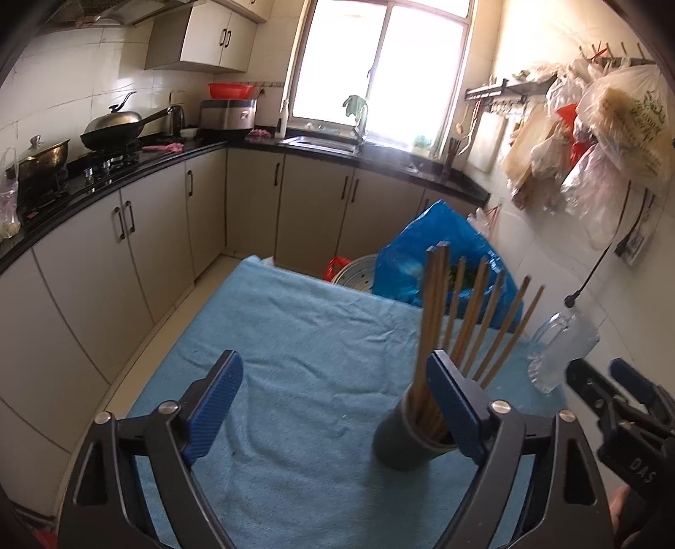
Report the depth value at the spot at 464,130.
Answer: roughly 1.29 metres
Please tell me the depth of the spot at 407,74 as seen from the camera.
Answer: roughly 1.30 metres
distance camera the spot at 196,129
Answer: roughly 1.17 metres
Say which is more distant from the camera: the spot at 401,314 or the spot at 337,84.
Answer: the spot at 337,84
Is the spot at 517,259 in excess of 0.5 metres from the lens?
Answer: yep
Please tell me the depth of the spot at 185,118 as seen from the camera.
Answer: roughly 1.30 metres
